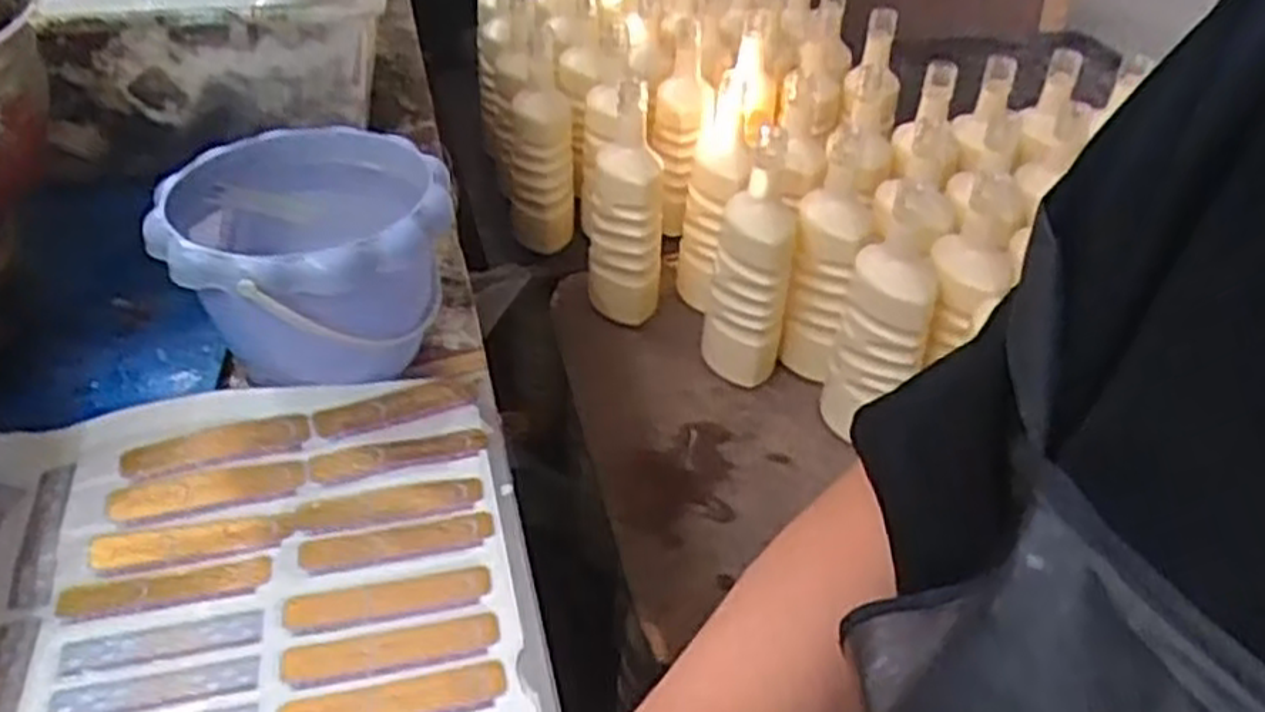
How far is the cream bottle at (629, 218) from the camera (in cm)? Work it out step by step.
Opposite edges: (626, 82), (626, 326)
Actual size ≈ 25.4 cm
Size in pixels = 326 - 82 = 244 px
Focal length ≈ 1010 px
Distance from the camera = focal length · actual size / size in pixels = 1010 · 25.4 / 244 = 105.1 cm
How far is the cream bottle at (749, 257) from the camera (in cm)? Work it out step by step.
Opposite edges: (777, 129), (732, 384)
Actual size ≈ 25.0 cm
Size in pixels = √((777 - 732)² + (384 - 129)²) = 259 px
Distance from the camera = focal length · actual size / size in pixels = 1010 · 25.0 / 259 = 97.5 cm
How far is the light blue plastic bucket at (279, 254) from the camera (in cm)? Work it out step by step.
Opposite edges: (142, 221), (453, 221)
Actual size ≈ 17.7 cm
Size in pixels = 453 - 142 = 311 px
Distance from the camera = focal length · actual size / size in pixels = 1010 · 17.7 / 311 = 57.5 cm
